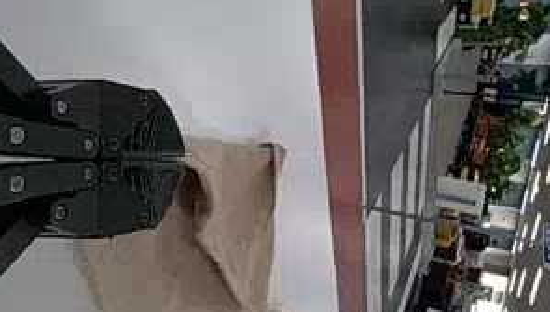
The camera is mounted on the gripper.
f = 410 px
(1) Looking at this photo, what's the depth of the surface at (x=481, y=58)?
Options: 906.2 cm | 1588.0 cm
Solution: 906.2 cm
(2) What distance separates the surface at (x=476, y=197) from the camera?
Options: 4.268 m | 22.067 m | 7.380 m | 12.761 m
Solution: 7.380 m
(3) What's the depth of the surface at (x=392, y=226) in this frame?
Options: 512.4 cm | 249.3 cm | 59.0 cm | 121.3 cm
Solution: 512.4 cm
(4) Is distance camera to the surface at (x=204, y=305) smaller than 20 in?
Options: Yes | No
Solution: Yes
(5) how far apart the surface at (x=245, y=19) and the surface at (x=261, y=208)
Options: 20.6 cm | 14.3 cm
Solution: 20.6 cm
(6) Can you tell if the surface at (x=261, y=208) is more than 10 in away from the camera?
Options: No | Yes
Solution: Yes
